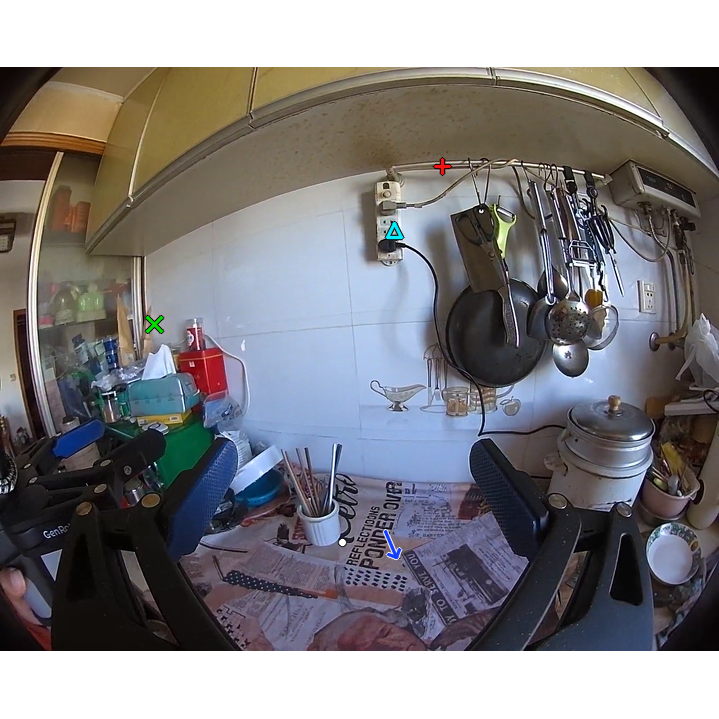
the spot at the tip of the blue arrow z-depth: 47.5 centimeters
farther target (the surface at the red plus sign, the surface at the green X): the surface at the green X
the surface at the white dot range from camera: 53.5 centimeters
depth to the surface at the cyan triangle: 55.3 centimeters
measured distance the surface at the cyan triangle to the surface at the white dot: 70.7 centimeters
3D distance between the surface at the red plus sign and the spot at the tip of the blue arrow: 84.6 centimeters
